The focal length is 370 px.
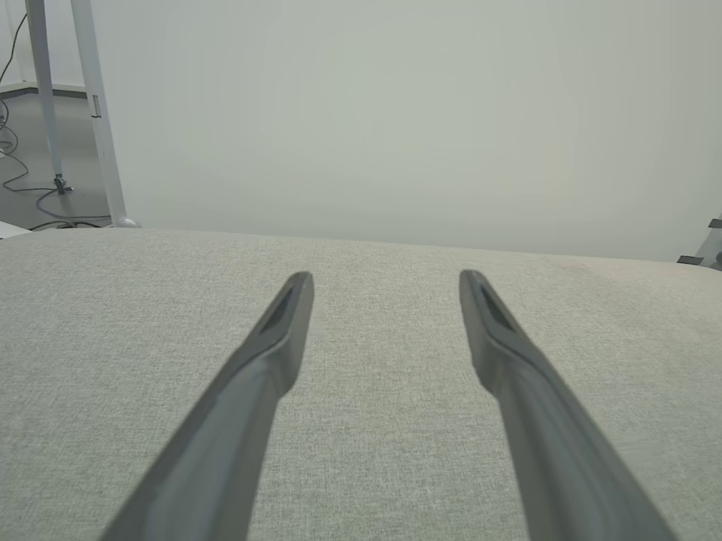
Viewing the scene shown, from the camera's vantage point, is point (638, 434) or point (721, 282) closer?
point (638, 434)

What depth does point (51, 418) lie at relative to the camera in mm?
206

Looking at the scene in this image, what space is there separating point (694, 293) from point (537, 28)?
1.360ft

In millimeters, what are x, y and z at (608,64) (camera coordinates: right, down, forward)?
(373, -313, 525)

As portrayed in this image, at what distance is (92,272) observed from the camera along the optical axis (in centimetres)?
32.3

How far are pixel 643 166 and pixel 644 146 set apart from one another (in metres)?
0.037

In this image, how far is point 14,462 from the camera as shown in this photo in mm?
183

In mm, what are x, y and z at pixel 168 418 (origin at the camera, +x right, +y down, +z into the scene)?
(-110, 84, 214)

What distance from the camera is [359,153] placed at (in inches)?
23.25

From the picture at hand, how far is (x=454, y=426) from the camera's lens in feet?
0.759

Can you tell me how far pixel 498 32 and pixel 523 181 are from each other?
238 mm

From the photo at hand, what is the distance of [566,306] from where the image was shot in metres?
0.363

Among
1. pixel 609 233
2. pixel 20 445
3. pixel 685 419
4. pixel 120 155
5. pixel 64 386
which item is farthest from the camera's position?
pixel 609 233

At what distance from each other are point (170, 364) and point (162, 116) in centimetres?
46.4

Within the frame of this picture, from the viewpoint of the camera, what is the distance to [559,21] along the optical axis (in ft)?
1.622

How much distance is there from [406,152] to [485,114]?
13.5 centimetres

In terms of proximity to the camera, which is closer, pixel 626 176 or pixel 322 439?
pixel 322 439

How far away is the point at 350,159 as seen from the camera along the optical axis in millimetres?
596

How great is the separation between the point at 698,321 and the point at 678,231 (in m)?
0.434

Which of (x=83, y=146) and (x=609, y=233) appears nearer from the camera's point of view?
(x=609, y=233)

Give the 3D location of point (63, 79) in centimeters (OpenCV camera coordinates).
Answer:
(-181.0, -116.4, 217.3)

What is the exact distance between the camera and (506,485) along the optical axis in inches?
8.11

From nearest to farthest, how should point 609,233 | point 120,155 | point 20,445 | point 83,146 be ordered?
1. point 20,445
2. point 120,155
3. point 609,233
4. point 83,146
